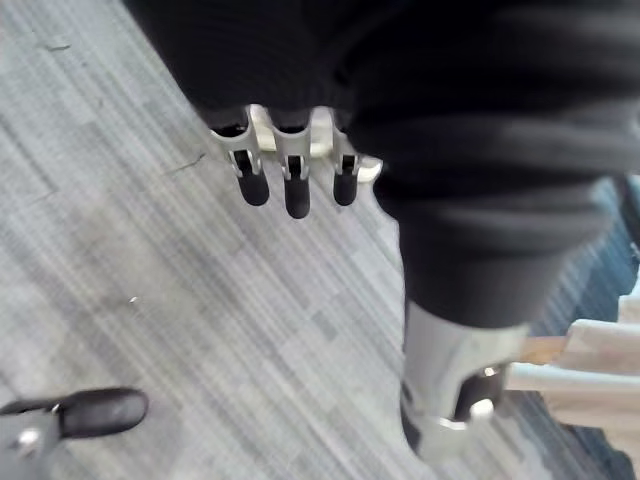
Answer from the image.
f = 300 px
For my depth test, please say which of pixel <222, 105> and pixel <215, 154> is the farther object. Pixel <215, 154>.
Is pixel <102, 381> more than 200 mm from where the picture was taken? Yes.
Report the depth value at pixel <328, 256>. 740 mm.
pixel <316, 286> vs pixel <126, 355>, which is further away Pixel <316, 286>.
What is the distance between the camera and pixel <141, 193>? 546 mm.
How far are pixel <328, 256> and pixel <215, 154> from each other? 339 mm.
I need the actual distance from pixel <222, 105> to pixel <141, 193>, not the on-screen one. 553 mm.
